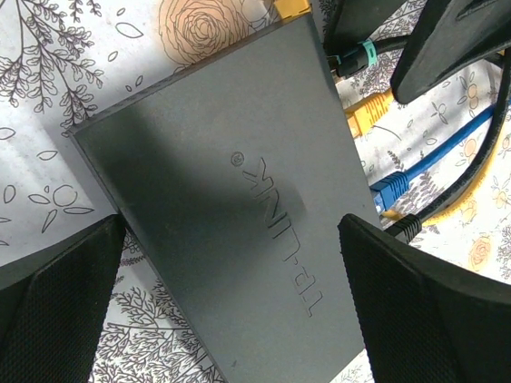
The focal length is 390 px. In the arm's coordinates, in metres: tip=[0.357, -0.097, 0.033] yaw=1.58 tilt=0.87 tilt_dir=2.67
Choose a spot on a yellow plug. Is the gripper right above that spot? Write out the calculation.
Yellow plug: at (368, 111)
Going straight down, the gripper lands at: (232, 218)
Gap right in the image ~ 0.075 m
Gap up in the image ~ 0.041 m
Image right, in the arm's axes = (cos(yaw), sin(yaw)) = (cos(1.58), sin(1.58)) = (-0.009, 1.000)
Image up, in the arm's axes = (-sin(yaw), cos(yaw)) = (-1.000, -0.009)
Move = gap right * image right + gap up * image up = 0.075 * (-0.009, 1.000) + 0.041 * (-1.000, -0.009) = (-0.042, 0.075) m
New position = tip + move = (0.357, -0.097) + (-0.042, 0.075) = (0.315, -0.022) m
Length of the move = sqrt((-0.042)**2 + 0.075**2) = 0.086 m
Lined up (within 0.02 m)? 0.086 >= 0.02, so no
